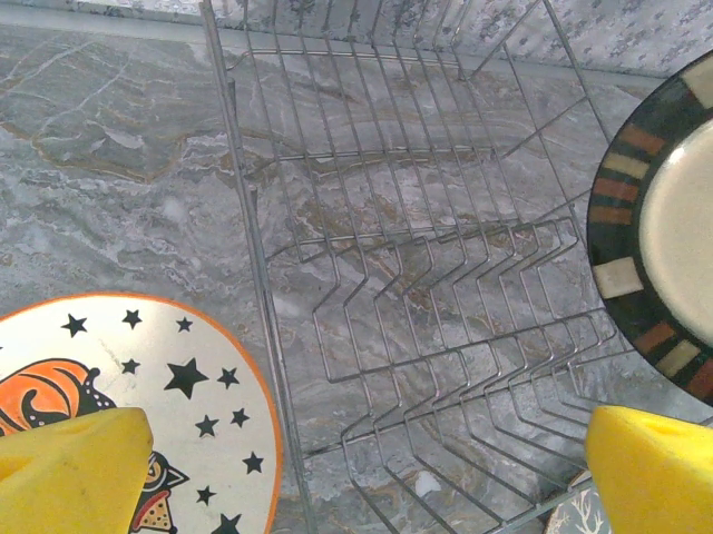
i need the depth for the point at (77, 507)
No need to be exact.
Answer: It's 72 millimetres away.
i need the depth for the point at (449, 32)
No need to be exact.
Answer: It's 506 millimetres away.
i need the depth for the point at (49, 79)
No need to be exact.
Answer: It's 338 millimetres away.
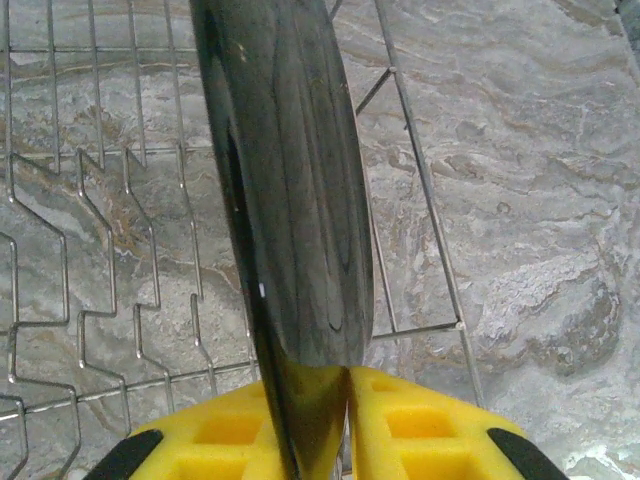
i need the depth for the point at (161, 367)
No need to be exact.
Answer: It's 252 millimetres away.
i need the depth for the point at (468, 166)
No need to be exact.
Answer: It's 355 millimetres away.
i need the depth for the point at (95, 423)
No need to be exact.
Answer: It's 237 millimetres away.
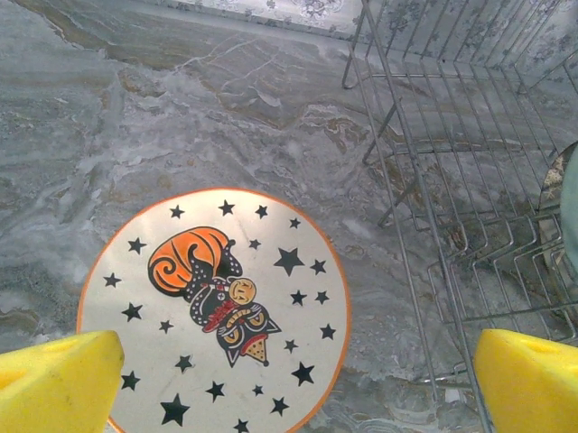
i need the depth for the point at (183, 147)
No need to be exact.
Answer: It's 366 millimetres away.
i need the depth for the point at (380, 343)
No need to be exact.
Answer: It's 331 millimetres away.
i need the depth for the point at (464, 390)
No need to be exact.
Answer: It's 330 millimetres away.
